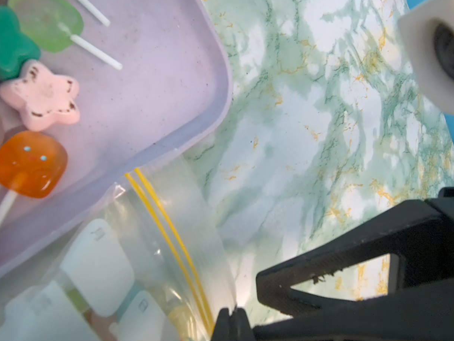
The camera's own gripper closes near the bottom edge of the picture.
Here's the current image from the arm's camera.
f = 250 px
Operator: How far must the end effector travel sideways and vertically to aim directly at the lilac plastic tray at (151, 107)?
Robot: left 0.04 metres, up 0.06 metres
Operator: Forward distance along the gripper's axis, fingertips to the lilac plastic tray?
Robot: 0.07 metres
